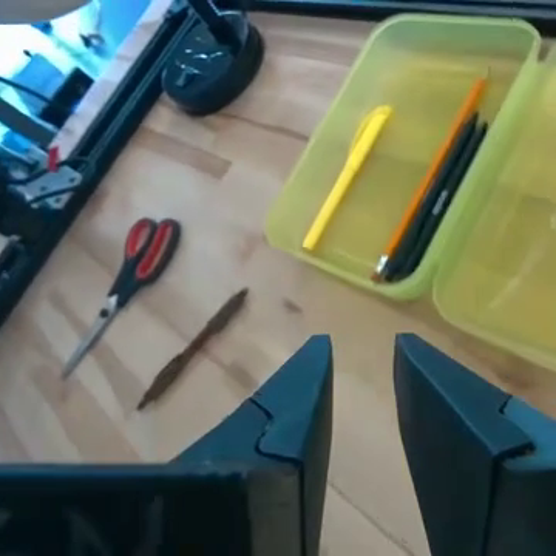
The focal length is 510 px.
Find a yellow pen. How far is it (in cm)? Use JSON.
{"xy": [343, 179], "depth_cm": 40.4}
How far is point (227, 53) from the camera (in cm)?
54.6
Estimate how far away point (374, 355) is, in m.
0.346
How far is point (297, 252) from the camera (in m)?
0.397
